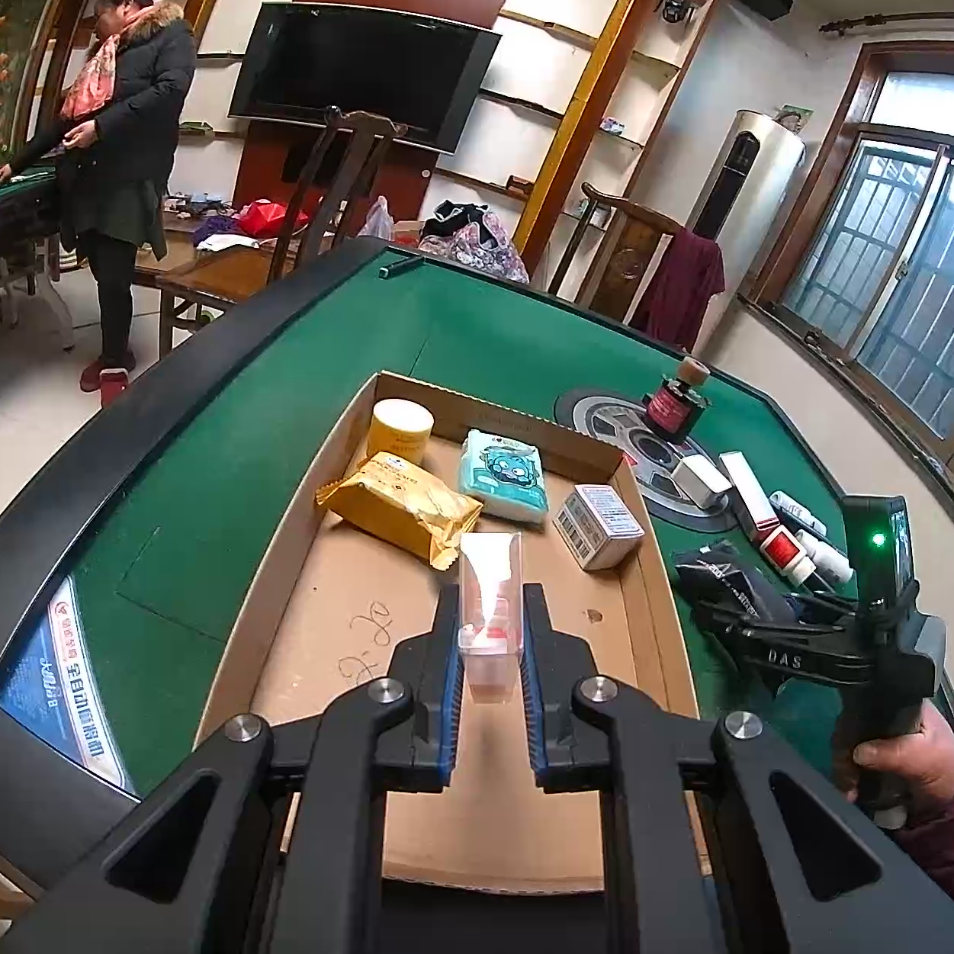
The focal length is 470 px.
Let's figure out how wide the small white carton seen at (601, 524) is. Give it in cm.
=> 4.7 cm
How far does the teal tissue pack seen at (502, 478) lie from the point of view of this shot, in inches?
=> 12.0 in
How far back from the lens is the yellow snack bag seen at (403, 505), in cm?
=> 23.9 cm
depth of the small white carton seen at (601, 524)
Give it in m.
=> 0.284 m
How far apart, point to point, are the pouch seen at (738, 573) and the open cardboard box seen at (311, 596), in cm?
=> 26.3 cm
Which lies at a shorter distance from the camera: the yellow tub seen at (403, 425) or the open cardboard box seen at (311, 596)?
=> the open cardboard box
